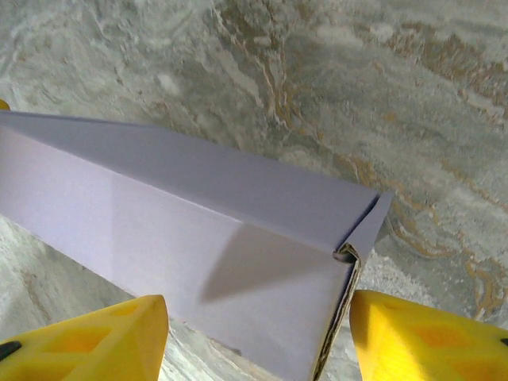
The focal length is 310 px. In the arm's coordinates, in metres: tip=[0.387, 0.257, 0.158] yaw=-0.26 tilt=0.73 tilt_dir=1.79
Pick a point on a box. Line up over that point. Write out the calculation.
Box: pixel (198, 238)
Spot straight below the gripper: (258, 308)
Error right in the image: about -0.015 m
Error up in the image: about 0.022 m
Image right, in the arm's axes = (cos(yaw), sin(yaw)) = (cos(-0.26), sin(-0.26)) = (0.966, -0.257)
Image up, in the arm's axes = (-sin(yaw), cos(yaw)) = (0.257, 0.966)
Move = error right * image right + error up * image up = -0.015 * (0.966, -0.257) + 0.022 * (0.257, 0.966) = (-0.009, 0.025) m
Goal = tip + move = (0.387, 0.257) + (-0.009, 0.025) = (0.378, 0.282) m
Distance to move = sqrt((-0.009)^2 + 0.025^2) = 0.027 m
Lined up already (within 0.02 m)? 0.027 >= 0.02, so no
